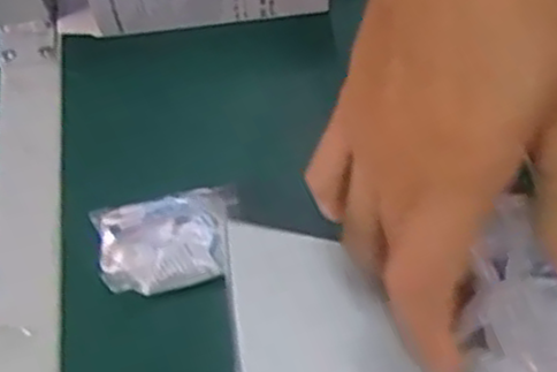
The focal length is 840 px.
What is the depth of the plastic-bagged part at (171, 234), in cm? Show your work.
Edges: (95, 229), (237, 199)
Physical span ≈ 8.5 cm
Apparent span = √((237 - 95)² + (229 - 199)²) = 145 px
Distance = focal length × physical span / apparent span = 840 × 8.5 / 145 = 49.2 cm
